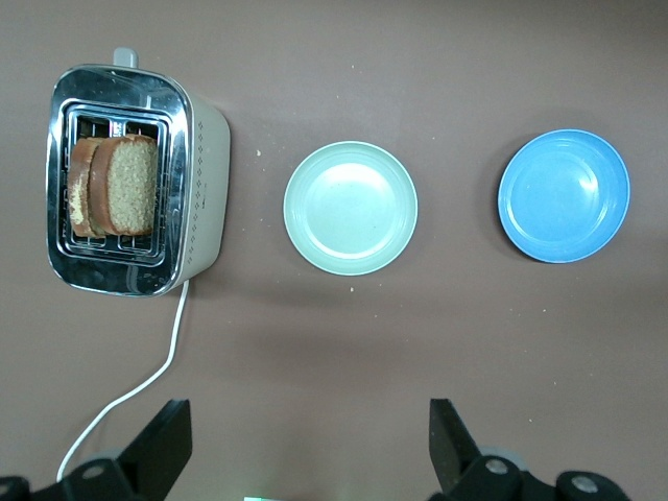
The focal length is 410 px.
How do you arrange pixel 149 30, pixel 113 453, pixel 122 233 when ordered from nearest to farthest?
pixel 122 233, pixel 149 30, pixel 113 453

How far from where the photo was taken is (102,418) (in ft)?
2.21

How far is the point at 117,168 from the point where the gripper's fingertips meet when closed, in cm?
35.2

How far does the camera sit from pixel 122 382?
667 mm

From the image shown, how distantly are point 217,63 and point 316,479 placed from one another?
0.69 metres

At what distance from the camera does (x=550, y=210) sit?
615 mm

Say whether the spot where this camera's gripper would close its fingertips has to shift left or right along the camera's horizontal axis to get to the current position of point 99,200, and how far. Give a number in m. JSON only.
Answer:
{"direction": "left", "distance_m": 0.226}

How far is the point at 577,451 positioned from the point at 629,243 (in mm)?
364

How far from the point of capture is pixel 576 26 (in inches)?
23.01

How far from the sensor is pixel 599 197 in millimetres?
608

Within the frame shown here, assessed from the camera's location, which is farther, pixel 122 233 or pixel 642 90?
pixel 642 90

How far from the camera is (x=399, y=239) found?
0.61m

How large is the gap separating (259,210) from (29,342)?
17.32 inches

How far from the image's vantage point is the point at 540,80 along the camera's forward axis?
0.59 metres

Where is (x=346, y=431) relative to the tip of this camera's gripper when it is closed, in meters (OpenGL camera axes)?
(0.025, -0.237, -0.518)

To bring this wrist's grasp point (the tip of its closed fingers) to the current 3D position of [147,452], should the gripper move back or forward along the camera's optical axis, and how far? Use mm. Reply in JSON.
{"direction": "back", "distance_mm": 48}

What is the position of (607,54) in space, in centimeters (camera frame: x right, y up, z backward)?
(39.8, 29.5, -59.0)

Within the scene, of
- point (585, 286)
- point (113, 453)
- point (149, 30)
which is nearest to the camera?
point (149, 30)

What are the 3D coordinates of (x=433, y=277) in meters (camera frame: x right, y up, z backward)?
(0.152, -0.035, -0.641)

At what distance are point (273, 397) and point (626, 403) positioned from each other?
0.59m

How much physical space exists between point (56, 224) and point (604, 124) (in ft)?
2.46

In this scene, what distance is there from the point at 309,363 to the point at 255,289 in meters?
0.15

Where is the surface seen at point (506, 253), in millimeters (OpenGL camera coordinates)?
(266, 3, -634)

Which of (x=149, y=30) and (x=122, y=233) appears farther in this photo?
(x=149, y=30)

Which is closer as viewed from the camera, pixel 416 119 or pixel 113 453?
pixel 416 119

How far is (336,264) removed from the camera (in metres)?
0.62

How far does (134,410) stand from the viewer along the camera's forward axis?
0.68m
